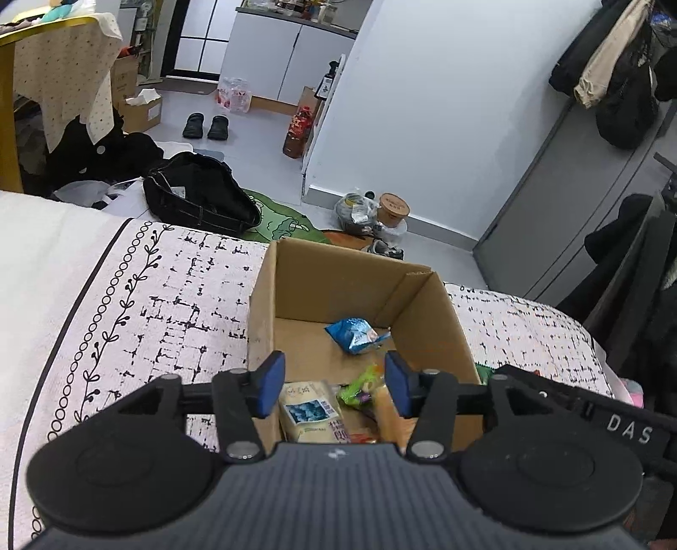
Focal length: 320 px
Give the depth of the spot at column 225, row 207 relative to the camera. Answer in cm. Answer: 90.6 cm
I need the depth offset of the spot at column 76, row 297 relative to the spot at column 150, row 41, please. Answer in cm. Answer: -151.2 cm
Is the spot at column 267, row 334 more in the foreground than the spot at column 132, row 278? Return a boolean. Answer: true
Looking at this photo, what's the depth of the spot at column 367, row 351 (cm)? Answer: 29.8 cm
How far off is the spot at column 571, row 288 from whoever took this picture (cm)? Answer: 92.4 cm
